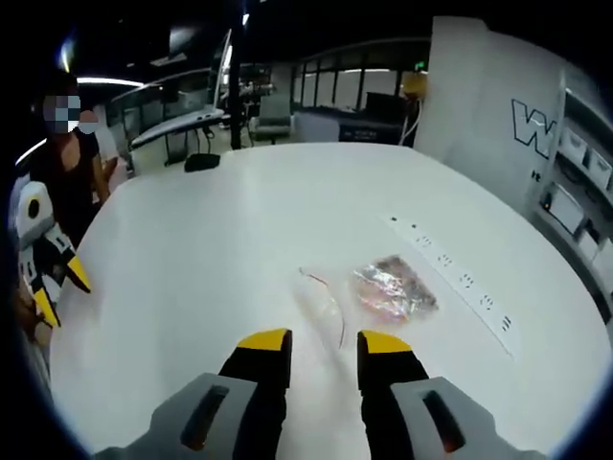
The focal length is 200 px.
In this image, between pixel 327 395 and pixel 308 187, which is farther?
pixel 308 187

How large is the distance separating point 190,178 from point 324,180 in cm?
29.6

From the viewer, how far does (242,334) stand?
146 millimetres

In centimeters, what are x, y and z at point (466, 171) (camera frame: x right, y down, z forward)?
(154.1, -68.5, 158.7)

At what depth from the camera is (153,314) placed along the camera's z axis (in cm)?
13.8

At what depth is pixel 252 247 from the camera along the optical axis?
0.746 ft

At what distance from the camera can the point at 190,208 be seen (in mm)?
280

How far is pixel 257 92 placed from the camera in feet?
9.501

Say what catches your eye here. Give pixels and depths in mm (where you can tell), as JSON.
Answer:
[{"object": "white table", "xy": [192, 287], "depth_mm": 173}, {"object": "person", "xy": [73, 163]}, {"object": "clear resealable bag", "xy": [378, 287]}, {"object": "white power strip", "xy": [450, 273], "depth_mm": 219}]

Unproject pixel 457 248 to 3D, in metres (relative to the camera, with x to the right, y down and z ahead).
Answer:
(0.218, 0.018, 0.261)

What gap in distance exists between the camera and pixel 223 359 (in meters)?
0.125

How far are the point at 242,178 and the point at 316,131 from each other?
206.5 centimetres

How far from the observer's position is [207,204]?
0.960 feet

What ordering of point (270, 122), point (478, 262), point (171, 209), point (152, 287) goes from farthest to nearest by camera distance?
point (270, 122) → point (171, 209) → point (478, 262) → point (152, 287)

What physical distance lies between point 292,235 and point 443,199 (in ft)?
1.202

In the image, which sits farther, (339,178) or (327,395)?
(339,178)

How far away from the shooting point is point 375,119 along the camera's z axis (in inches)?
78.41

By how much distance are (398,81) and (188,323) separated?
3749 millimetres
